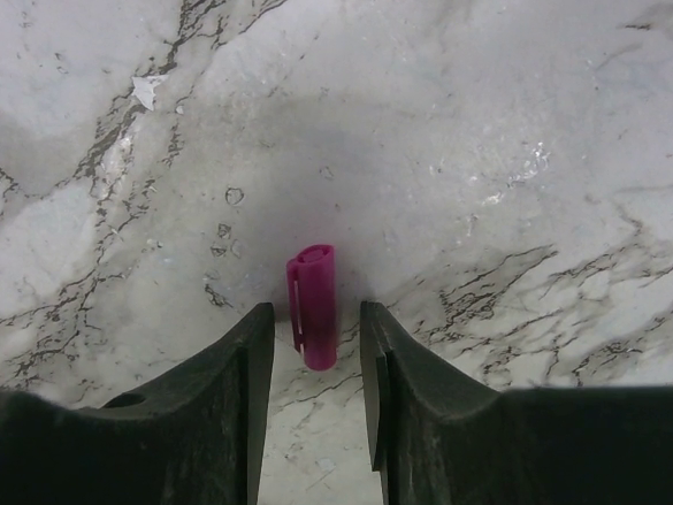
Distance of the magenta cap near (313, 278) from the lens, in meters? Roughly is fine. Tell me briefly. The estimated depth of the magenta cap near (313, 278) from the camera is 0.14 meters.
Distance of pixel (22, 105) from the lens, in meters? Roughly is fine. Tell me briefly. The estimated depth of pixel (22, 105) from the camera is 0.13 meters.
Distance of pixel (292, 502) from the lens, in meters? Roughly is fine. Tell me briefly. The estimated depth of pixel (292, 502) from the camera is 0.19 meters.
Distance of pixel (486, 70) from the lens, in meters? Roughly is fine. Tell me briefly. The estimated depth of pixel (486, 70) from the camera is 0.12 meters.
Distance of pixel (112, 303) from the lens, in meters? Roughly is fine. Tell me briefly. The estimated depth of pixel (112, 303) from the camera is 0.15 meters.
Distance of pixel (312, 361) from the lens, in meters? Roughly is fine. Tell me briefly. The estimated depth of pixel (312, 361) from the camera is 0.15 meters.
